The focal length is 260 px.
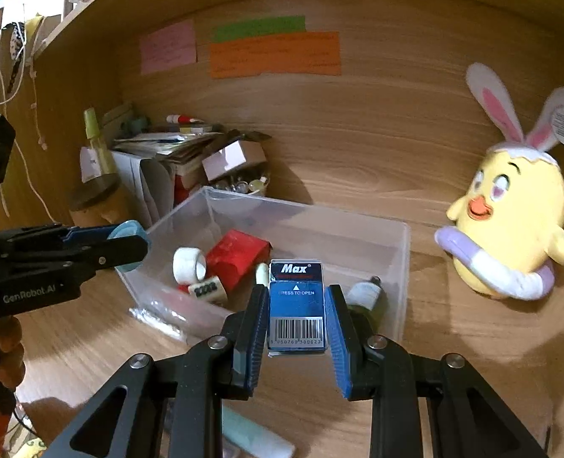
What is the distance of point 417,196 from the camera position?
349mm

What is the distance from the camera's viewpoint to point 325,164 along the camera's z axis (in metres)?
0.38

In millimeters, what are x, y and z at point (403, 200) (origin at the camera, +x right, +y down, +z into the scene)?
(183, -44, 362)

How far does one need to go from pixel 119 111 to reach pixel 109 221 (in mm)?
288

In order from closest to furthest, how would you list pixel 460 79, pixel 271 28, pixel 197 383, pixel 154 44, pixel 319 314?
1. pixel 197 383
2. pixel 319 314
3. pixel 460 79
4. pixel 271 28
5. pixel 154 44

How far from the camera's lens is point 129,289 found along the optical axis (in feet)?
0.79

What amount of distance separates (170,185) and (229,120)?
0.476 feet

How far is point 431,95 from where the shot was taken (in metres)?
0.26

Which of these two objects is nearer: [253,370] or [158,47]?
[253,370]

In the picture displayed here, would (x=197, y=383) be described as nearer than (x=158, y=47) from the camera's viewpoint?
Yes

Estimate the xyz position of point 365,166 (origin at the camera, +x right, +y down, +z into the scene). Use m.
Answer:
(0.121, -0.091, 0.359)

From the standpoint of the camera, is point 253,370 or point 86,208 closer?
point 253,370

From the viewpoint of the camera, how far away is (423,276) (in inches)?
11.16

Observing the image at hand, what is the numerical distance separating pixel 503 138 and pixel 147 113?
2.053 feet

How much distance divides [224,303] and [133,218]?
0.22 meters

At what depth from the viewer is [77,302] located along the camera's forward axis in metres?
0.27

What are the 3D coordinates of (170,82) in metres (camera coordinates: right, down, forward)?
(-0.211, -0.270, 0.396)

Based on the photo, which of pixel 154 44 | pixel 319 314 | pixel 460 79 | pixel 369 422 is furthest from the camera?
pixel 154 44

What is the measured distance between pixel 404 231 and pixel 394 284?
0.06 meters

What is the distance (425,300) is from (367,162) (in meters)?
0.21

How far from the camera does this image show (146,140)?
35.2 centimetres

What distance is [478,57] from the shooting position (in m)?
0.20

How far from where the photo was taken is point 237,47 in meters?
0.32
